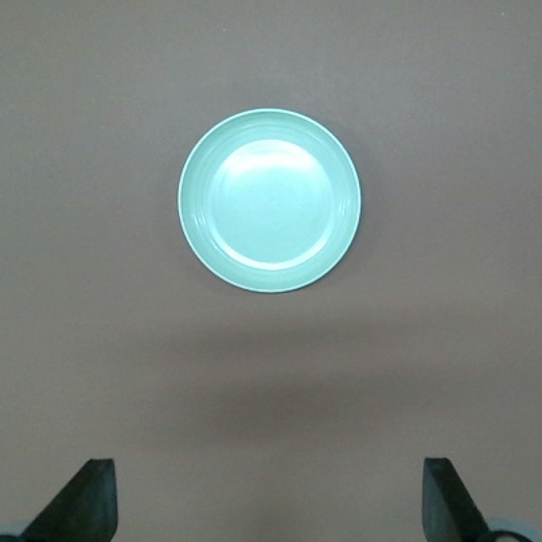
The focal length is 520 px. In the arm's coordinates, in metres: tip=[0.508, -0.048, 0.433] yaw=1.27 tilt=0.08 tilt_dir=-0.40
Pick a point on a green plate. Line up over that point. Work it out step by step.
Green plate: pixel (268, 194)
Going straight down, the gripper lands at: (298, 263)
Error right in the image ≈ -0.032 m
Error up in the image ≈ 0.077 m
Image right, in the arm's axes = (cos(yaw), sin(yaw)) = (cos(1.27), sin(1.27)) = (0.296, 0.955)
Image up, in the arm's axes = (-sin(yaw), cos(yaw)) = (-0.955, 0.296)
Move = error right * image right + error up * image up = -0.032 * (0.296, 0.955) + 0.077 * (-0.955, 0.296) = (-0.083, -0.008) m
Goal = tip + move = (0.508, -0.048) + (-0.083, -0.008) = (0.425, -0.056) m
Distance to move = sqrt((-0.083)^2 + (-0.008)^2) = 0.083 m
Lined up to begin with (within 0.02 m)? 0.083 >= 0.02, so no
